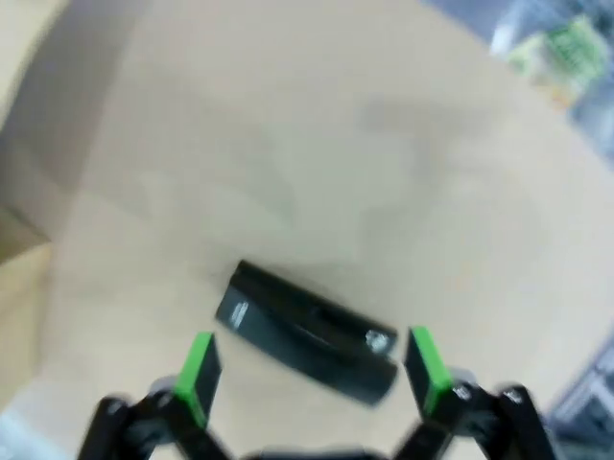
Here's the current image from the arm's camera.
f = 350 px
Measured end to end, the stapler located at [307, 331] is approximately 0.108 m.
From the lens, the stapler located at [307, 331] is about 0.184 m away.
